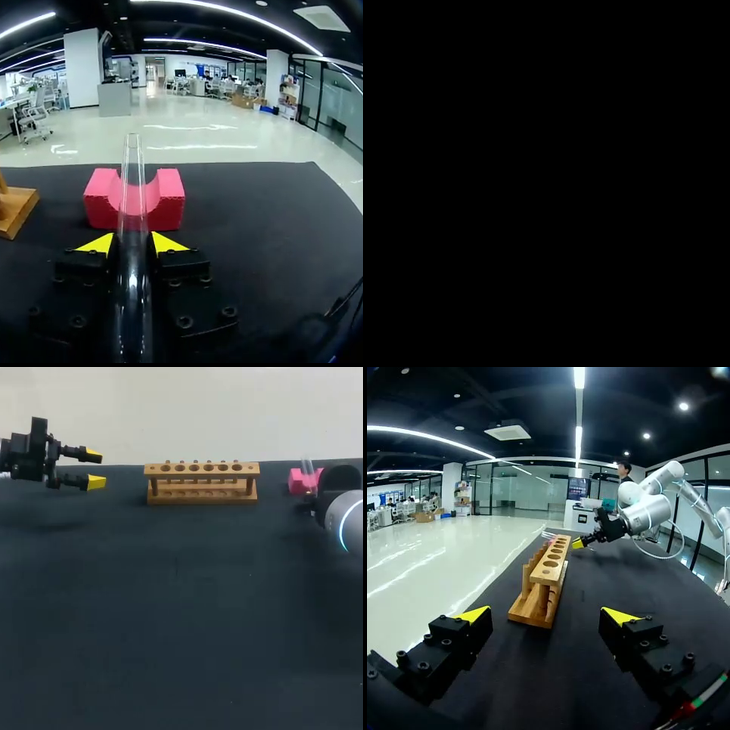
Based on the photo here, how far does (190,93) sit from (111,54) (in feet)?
9.627

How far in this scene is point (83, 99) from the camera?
12.739ft

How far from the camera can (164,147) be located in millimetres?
2278

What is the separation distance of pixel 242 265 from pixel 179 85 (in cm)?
621.9

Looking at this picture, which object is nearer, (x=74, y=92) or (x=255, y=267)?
(x=255, y=267)

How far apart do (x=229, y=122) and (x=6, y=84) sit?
7.171m

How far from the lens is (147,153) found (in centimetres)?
207.9

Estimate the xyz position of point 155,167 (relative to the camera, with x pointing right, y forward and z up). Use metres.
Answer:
(-0.035, 0.240, 0.019)

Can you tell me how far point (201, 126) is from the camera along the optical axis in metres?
3.152

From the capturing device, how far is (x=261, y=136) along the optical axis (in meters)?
3.109

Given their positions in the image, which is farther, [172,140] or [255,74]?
[255,74]

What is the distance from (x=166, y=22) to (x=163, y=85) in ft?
7.510

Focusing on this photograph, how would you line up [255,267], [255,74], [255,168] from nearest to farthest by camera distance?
[255,267]
[255,168]
[255,74]

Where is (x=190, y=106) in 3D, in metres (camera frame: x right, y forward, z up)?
(0.312, 4.360, 1.949)

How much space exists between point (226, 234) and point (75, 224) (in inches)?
5.45

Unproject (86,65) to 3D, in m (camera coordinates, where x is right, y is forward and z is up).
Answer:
(-2.294, 3.403, 3.058)

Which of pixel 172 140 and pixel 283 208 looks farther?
pixel 172 140

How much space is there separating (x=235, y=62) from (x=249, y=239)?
23.861ft

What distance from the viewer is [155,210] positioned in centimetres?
13.7

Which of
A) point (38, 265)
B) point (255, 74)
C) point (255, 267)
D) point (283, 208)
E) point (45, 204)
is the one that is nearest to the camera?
point (38, 265)

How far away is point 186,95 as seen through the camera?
216.36 inches

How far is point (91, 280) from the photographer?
6.1cm

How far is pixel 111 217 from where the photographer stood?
0.134 m
